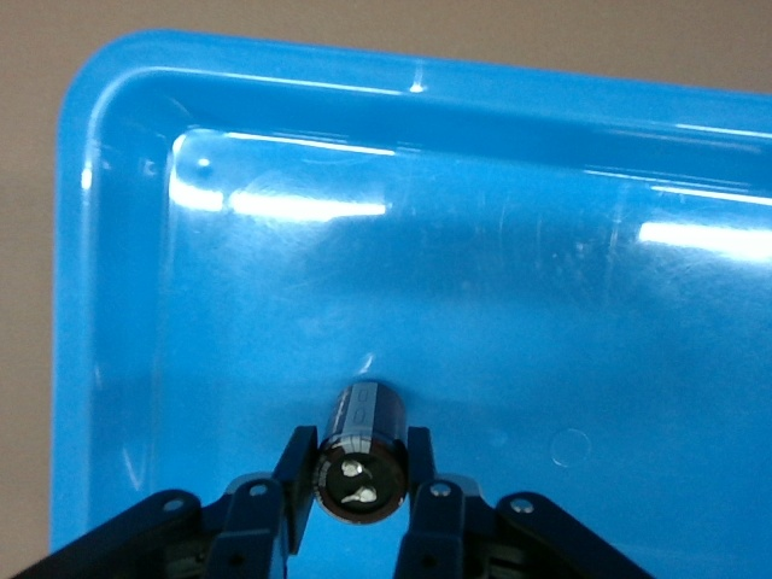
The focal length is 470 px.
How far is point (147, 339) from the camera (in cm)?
18.4
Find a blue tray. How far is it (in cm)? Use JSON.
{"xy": [532, 247], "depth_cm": 17.9}
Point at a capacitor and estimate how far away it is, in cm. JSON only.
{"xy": [360, 475], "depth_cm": 13.8}
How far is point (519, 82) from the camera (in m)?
0.14
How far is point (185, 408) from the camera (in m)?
0.19
